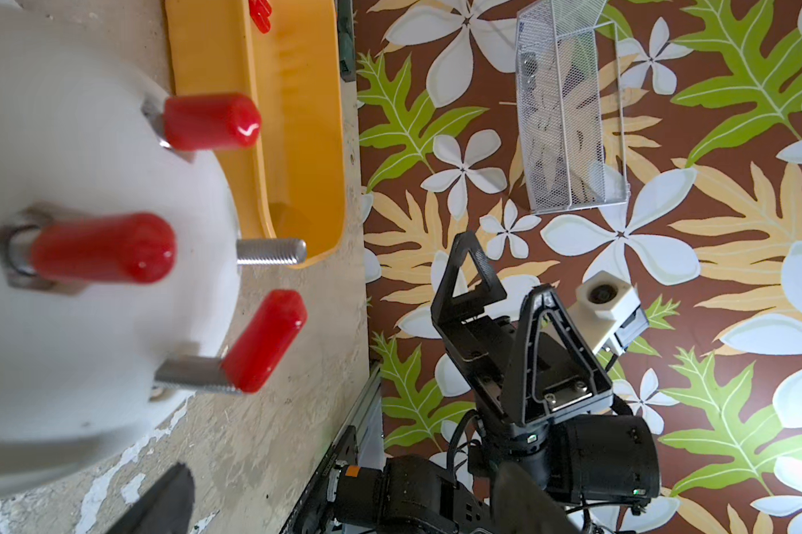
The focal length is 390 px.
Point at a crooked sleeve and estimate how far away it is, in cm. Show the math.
Location: (263, 341)
Edge pixels: (247, 327), (285, 352)
Apparent span = √((285 - 247)² + (352 - 327)²) = 45 px
Real span ≈ 1.1 cm
Distance from the camera = focal length · real span / apparent span = 390 · 1.1 / 45 = 9.5 cm
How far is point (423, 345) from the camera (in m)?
0.76
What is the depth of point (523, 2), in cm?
63.2
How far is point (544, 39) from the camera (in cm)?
54.7
